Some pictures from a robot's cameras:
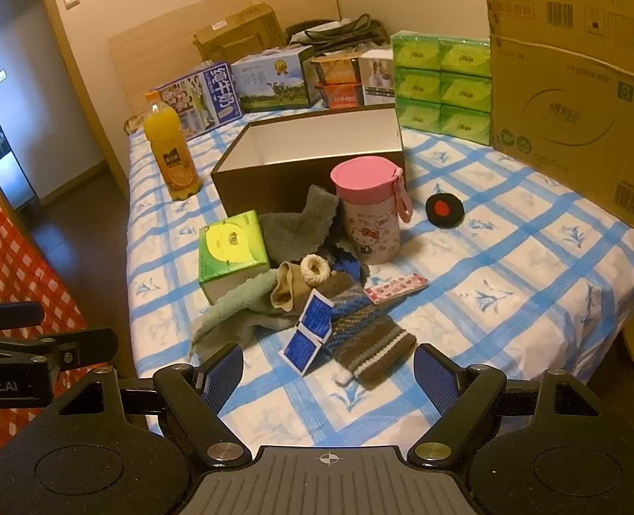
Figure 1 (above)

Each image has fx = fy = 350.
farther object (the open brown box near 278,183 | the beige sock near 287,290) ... the open brown box
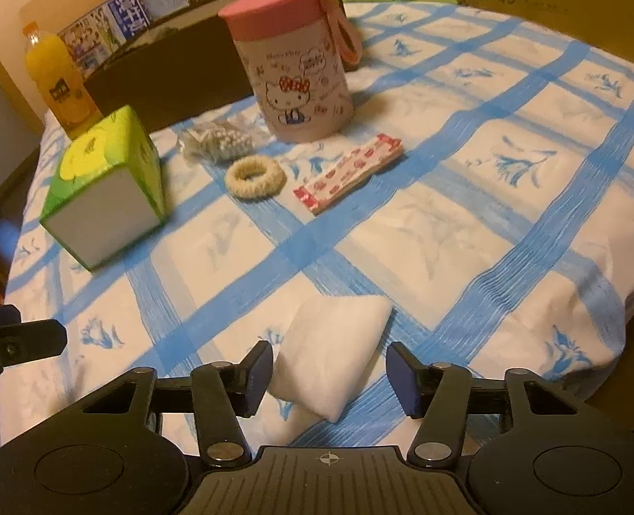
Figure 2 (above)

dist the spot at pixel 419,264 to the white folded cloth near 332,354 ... 7.7 cm
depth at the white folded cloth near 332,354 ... 17.3 cm
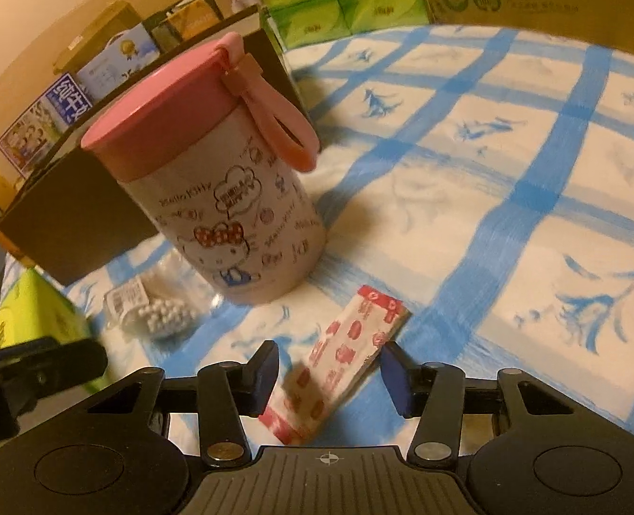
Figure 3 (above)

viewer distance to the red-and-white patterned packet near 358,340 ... 16.3 cm
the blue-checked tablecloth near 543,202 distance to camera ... 17.5 cm
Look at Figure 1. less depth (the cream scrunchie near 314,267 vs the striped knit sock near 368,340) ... the striped knit sock
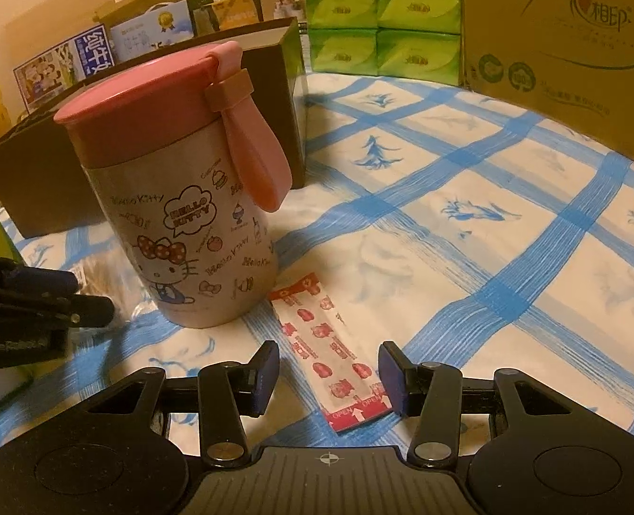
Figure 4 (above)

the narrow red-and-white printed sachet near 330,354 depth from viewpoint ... 16.9 cm
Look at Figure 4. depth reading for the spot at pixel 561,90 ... 30.4 cm
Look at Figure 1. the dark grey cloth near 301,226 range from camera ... 50.3 cm
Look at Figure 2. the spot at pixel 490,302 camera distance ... 17.8 cm
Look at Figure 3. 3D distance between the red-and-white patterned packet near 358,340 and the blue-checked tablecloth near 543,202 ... 13.4 cm
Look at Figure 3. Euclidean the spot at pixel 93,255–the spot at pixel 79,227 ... 4.1 cm
